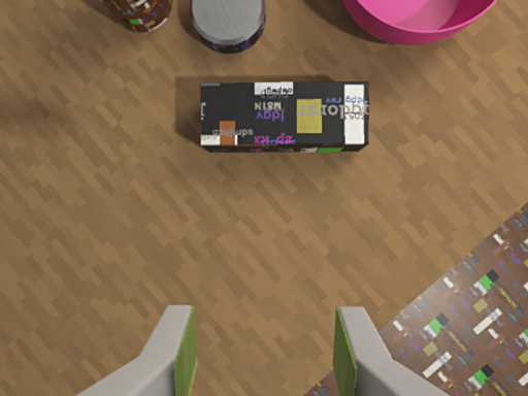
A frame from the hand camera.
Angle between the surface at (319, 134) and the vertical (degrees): 90°
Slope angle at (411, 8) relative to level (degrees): 0°
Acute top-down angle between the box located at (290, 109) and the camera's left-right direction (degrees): 0°
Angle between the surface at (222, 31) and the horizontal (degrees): 0°
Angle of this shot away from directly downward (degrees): 2°
